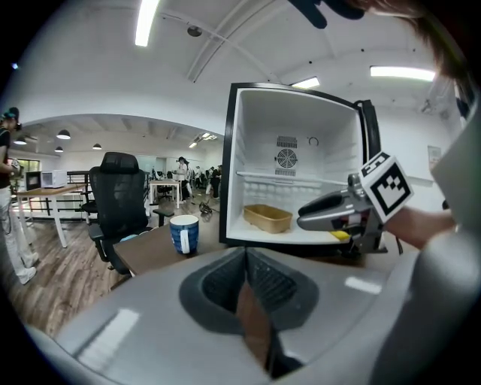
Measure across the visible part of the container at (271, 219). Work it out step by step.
Real size ≈ 15.9 cm
Opposite edges: (243, 211), (289, 225)
Size in pixels = √((289 - 243)² + (225 - 211)²) = 48 px
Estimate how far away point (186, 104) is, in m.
2.138
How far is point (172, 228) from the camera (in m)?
0.252
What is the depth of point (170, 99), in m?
1.853
